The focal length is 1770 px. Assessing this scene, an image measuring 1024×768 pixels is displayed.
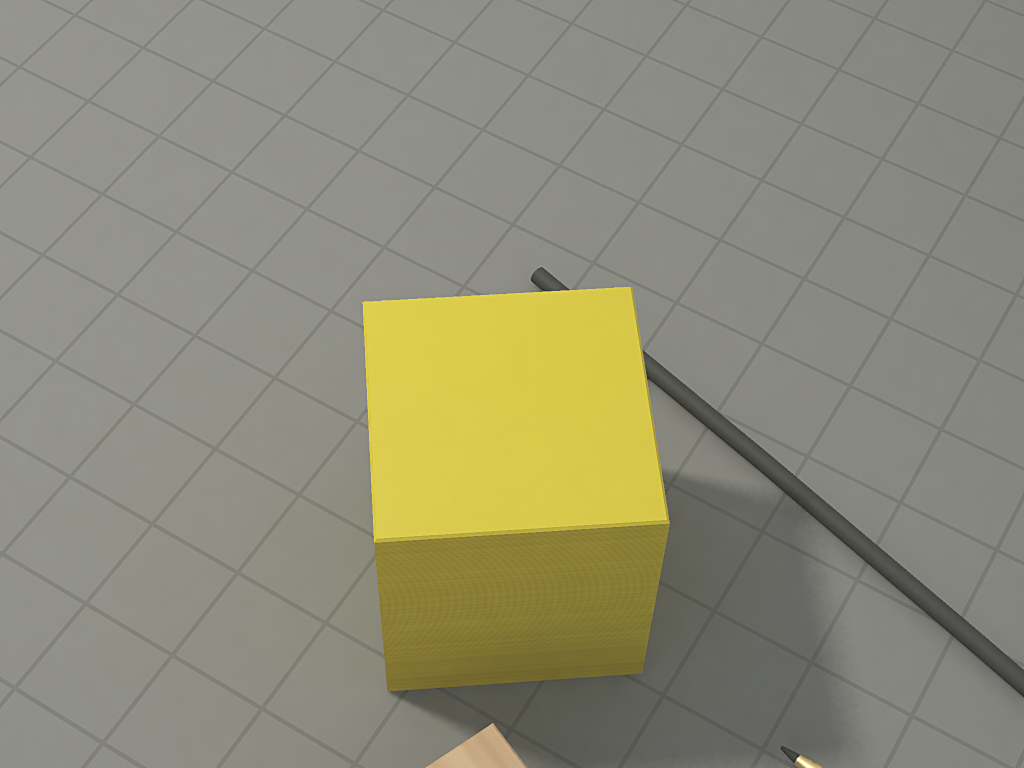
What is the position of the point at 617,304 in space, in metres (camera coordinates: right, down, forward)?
(0.022, -0.016, 0.363)

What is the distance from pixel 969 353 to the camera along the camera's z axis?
440 millimetres

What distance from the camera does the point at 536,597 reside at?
35.4 cm

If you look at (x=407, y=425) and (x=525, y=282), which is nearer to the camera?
(x=407, y=425)

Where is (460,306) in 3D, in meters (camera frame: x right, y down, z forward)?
(-0.011, -0.016, 0.362)

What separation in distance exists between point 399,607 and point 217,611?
61mm

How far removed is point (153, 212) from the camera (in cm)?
46.0

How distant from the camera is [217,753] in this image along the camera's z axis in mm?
376

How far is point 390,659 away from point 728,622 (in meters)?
0.078

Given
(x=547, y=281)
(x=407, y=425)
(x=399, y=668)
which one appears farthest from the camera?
(x=547, y=281)

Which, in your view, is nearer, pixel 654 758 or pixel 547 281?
pixel 654 758

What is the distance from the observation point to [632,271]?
1.484ft

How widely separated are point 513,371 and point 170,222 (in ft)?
0.472

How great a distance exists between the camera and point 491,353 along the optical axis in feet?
1.164

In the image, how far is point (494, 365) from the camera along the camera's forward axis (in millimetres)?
353

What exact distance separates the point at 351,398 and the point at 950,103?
0.189 metres

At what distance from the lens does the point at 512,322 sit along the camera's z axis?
0.359 m

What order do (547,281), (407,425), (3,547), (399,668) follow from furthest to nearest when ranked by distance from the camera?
1. (547,281)
2. (3,547)
3. (399,668)
4. (407,425)

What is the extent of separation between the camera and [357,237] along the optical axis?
1.499ft

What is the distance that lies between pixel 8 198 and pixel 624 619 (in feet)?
0.679

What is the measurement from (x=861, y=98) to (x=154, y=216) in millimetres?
195

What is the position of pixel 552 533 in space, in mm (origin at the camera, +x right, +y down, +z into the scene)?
(8, 28, 333)

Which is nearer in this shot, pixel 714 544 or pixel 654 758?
pixel 654 758
